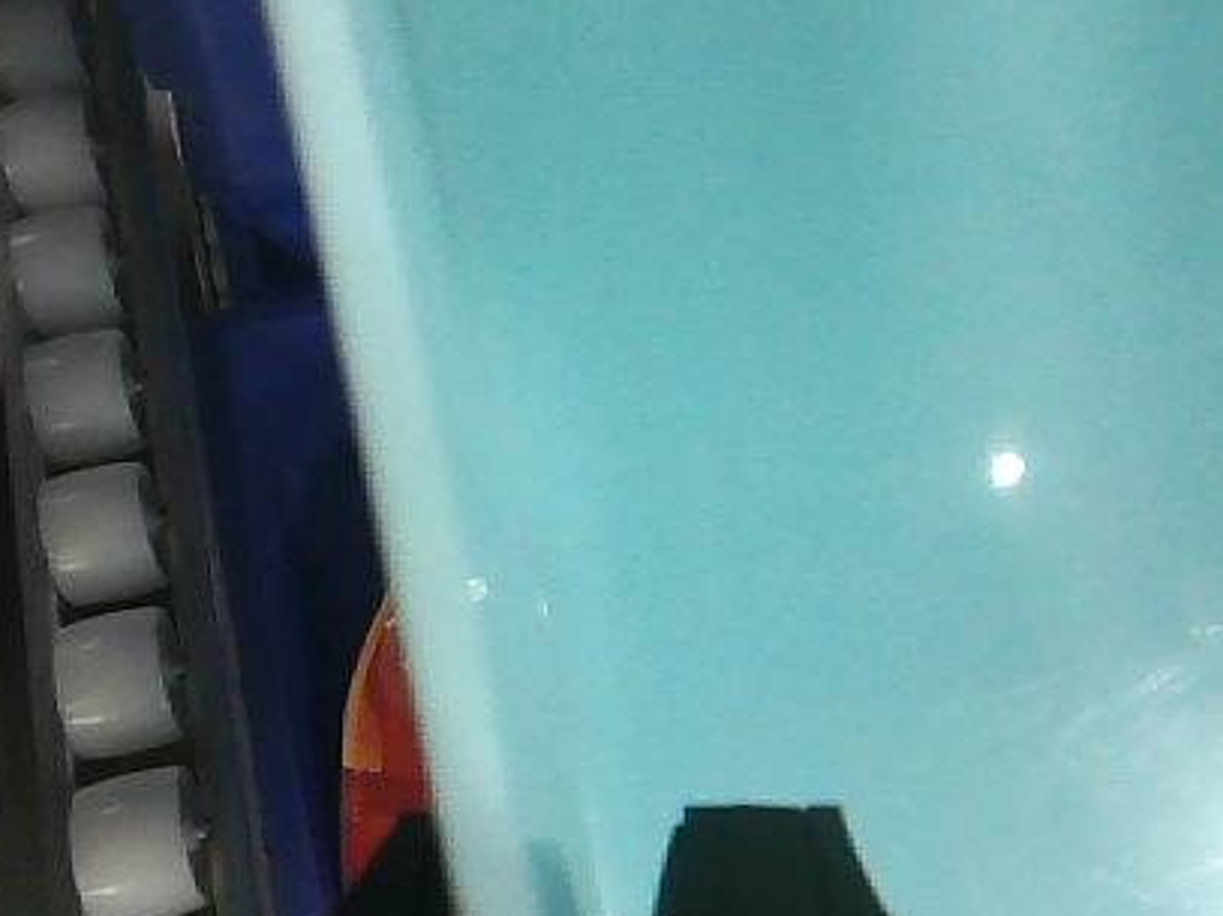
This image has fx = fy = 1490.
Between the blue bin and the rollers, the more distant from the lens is the rollers.
